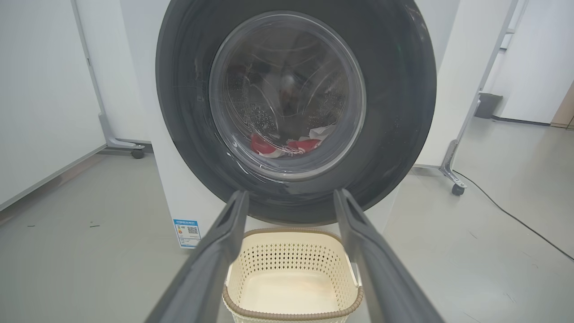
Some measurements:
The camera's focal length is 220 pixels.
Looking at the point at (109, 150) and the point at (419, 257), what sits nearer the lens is the point at (419, 257).
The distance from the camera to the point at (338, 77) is 0.42 meters.
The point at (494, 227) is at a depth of 0.86 meters.
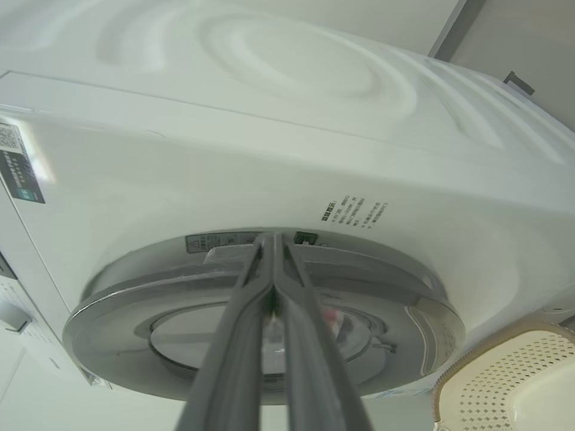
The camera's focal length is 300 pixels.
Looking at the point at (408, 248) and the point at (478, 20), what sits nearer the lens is the point at (408, 248).
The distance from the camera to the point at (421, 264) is 0.28 meters.
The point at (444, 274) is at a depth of 0.29 meters.
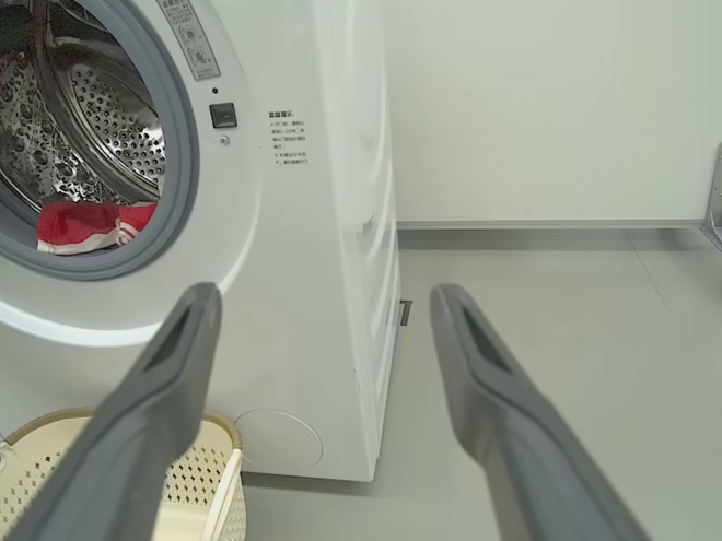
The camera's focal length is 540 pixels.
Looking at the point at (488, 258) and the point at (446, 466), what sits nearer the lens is the point at (446, 466).
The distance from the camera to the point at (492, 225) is 1.06 meters.
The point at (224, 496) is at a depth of 0.45 meters.
